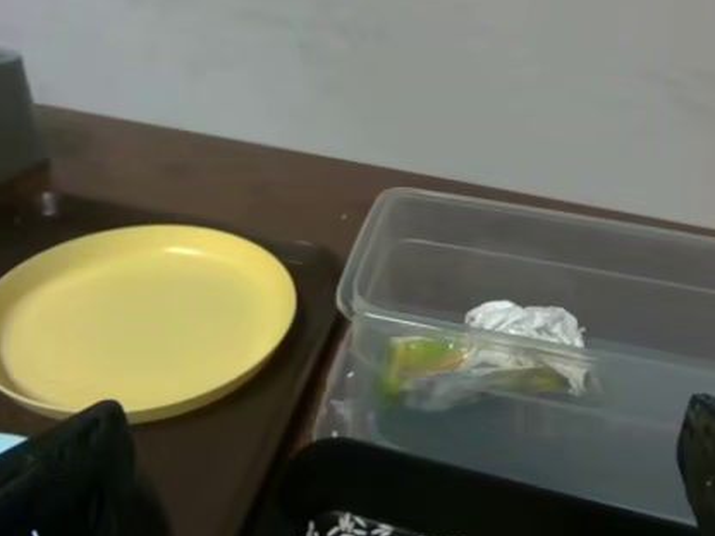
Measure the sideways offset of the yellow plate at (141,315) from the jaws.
16.6 cm left.

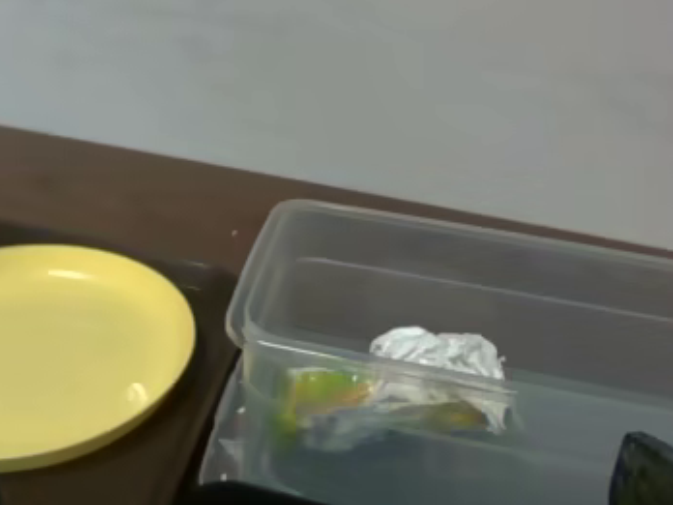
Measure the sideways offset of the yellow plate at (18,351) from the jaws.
15.8 cm left.

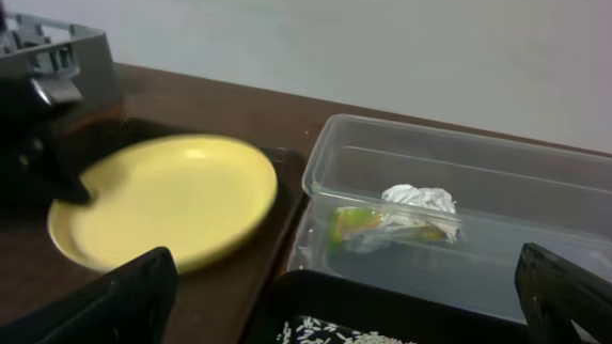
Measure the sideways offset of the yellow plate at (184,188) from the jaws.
16.7 cm left.

